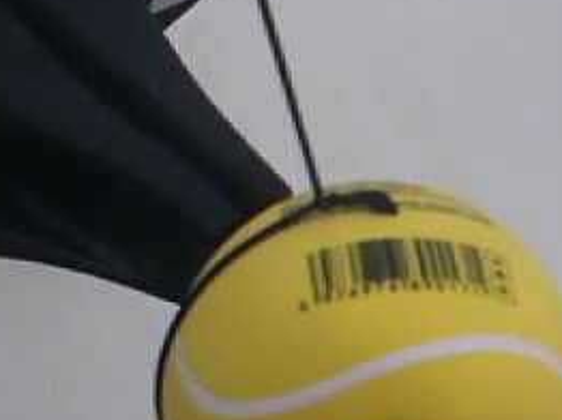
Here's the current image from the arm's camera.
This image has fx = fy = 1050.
The estimated depth of the ball at (372, 365) from the camera is 115mm.
In this image, the depth of pixel (153, 153) is roughly 176mm.
As for pixel (37, 58) and pixel (355, 256), the farther away is pixel (37, 58).
The picture puts pixel (58, 138) at a depth of 176mm.
Seen from the camera, pixel (89, 5) lies at a depth of 185mm.
